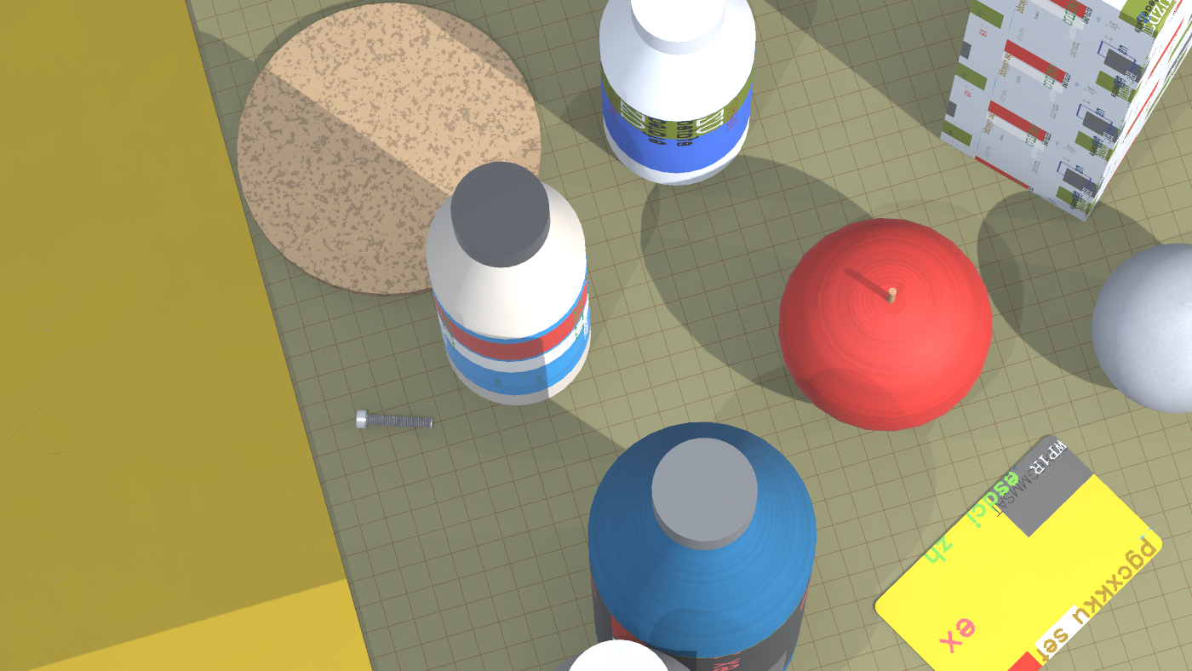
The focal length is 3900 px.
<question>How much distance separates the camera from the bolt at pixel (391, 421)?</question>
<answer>132cm</answer>
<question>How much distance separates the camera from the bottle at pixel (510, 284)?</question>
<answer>121cm</answer>
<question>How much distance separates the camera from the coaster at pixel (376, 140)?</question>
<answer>135cm</answer>
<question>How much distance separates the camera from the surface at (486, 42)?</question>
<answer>135cm</answer>
